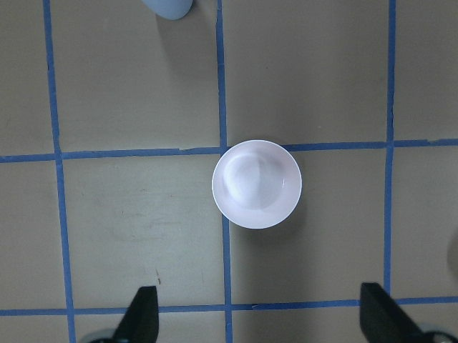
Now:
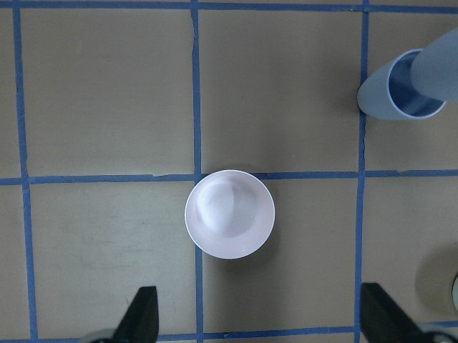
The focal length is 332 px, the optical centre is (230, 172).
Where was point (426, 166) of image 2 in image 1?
out of view
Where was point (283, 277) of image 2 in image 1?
[310, 249]
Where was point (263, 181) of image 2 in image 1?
[289, 152]
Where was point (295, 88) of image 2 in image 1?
[321, 57]
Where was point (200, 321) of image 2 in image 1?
[228, 293]
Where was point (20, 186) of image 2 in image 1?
[53, 161]
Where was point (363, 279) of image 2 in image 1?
[392, 252]
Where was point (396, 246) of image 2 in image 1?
[427, 217]
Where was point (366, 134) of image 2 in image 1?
[394, 103]
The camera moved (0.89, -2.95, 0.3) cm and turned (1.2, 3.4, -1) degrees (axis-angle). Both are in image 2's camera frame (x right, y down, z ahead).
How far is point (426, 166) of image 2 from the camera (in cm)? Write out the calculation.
Same point in image 1: out of view, so can't triangulate
Depth by eye: about 49.3 cm
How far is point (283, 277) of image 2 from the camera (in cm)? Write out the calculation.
Same point in image 1: (310, 249)
Lens distortion: small
Without the rotation = (310, 249) rotated by (-1.2, -3.4, 1) degrees = (288, 257)
Disparity in y = 257 - 277 = -20 px
Pixels from centre = 257 - 172 = 85 px
Depth = (focal length * move down - pixels from centre * move ahead) / disparity = (332 * (-2.95) - 85 * 0.3) / (-20) = (-979.4 - 25.5) / (-20) = -1004.9 / (-20) = 50.2 cm
